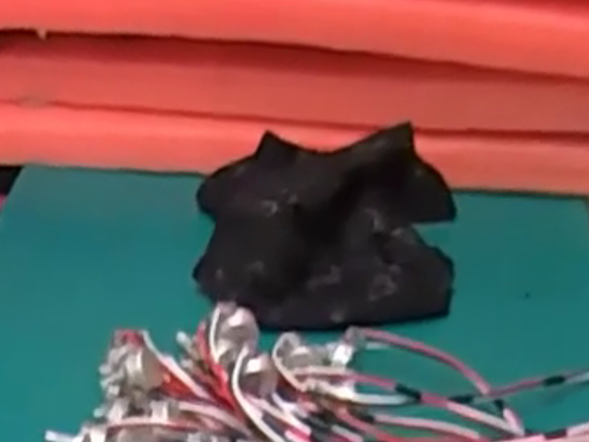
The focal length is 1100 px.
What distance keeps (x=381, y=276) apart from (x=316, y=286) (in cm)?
2.8

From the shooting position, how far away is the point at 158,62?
582mm

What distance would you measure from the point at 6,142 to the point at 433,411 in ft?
1.082

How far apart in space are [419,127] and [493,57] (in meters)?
0.054

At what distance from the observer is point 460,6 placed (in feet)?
1.754

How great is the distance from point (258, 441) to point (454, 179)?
0.256 m

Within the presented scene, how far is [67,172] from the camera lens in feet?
1.982

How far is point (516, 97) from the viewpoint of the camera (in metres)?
0.552

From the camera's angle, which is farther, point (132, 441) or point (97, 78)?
point (97, 78)

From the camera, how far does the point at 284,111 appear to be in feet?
1.927

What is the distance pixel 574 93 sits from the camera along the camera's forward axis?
21.43 inches

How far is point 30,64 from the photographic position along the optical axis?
60.5 cm

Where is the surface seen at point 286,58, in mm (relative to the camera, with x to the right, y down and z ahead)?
(-4, -82, 560)

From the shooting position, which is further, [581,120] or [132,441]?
[581,120]

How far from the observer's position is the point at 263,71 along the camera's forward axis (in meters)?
0.570

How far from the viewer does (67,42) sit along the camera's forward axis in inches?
23.13

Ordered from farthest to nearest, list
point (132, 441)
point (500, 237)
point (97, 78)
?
point (97, 78) > point (500, 237) > point (132, 441)

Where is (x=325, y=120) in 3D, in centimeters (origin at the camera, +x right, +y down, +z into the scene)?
(1.6, -5.3, 58.6)

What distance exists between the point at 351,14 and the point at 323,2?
0.050 ft

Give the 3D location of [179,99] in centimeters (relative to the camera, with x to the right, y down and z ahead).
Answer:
(-6.3, -6.6, 59.9)

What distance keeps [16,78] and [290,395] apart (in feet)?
0.996

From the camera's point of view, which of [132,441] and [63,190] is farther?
[63,190]

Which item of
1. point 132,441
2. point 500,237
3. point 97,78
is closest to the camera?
point 132,441
